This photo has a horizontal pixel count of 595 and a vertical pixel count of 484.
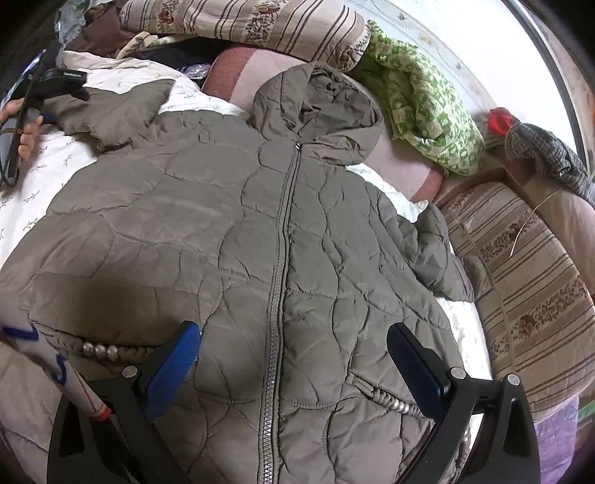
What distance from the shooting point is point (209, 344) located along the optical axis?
0.449 ft

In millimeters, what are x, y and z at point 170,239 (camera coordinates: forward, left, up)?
(170, 102, 15)

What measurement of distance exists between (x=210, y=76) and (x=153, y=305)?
62.7 cm

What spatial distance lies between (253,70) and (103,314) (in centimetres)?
60.5

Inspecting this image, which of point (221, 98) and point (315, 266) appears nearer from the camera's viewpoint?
point (315, 266)

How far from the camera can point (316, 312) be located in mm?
195

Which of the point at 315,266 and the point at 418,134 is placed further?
the point at 418,134

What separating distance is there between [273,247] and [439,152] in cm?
55.4

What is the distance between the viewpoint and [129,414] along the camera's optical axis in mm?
41

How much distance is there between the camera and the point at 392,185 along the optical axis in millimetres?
635

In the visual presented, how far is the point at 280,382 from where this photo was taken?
0.478ft

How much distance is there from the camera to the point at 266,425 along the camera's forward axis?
0.12 meters

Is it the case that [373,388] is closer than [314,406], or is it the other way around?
[314,406]

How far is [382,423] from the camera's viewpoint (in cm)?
15.0

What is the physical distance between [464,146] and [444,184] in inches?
7.11

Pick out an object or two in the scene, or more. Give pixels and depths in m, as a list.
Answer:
- hood (320, 108): 0.456 m
- quilted jacket (260, 231): 0.231 m

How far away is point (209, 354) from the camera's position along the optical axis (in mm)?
133

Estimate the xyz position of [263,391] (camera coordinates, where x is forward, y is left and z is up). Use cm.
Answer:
(13.6, 2.1, -9.2)
